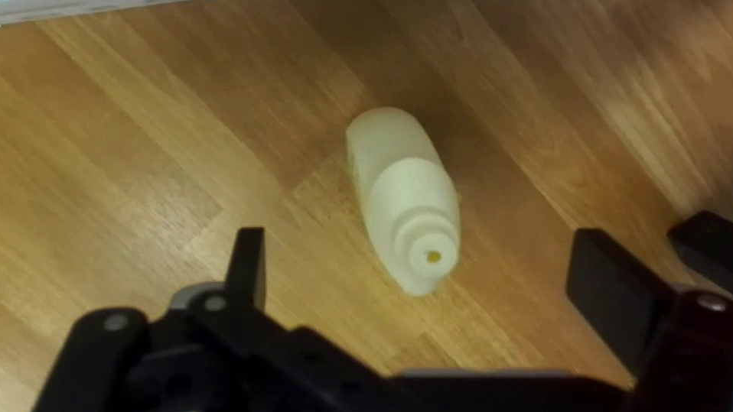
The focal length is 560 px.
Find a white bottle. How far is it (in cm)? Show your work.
Position in the image: (403, 193)
Opposite edges: (361, 214), (454, 185)
Span in pixels = √((454 − 361)² + (214 − 185)²) = 97 px
Real span ≈ 2.9 cm
Distance from the camera = focal length × real span / span in pixels = 560 × 2.9 / 97 = 16.7 cm
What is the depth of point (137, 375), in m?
0.10
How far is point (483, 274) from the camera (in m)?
0.25
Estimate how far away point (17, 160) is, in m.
0.23
